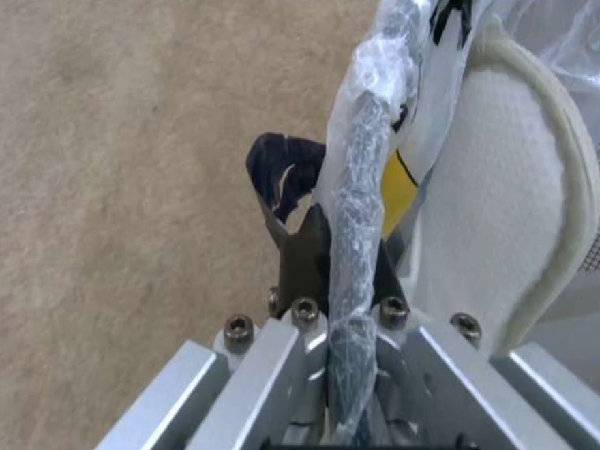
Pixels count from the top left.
Are the camera and pixel (232, 137) separated by more than 21 centimetres? Write 1 for yes and 0 for no.
Answer:
1
Pixel (226, 403) — depth?
Answer:
approximately 7.0 centimetres
How far apart, point to point, are pixel (345, 340) and pixel (13, 306)?
Answer:
approximately 42.5 centimetres
How far from the camera would you say pixel (369, 333) is?
Answer:
approximately 9.8 centimetres
Check which of pixel (81, 136) and pixel (13, 306) is farther from the camera.
Answer:
pixel (81, 136)
I'm trying to tell which is farther from the camera, pixel (232, 397) or pixel (345, 340).
Answer:
pixel (345, 340)
how far is it pixel (232, 137) to pixel (81, 136)
Answer:
approximately 19.1 centimetres
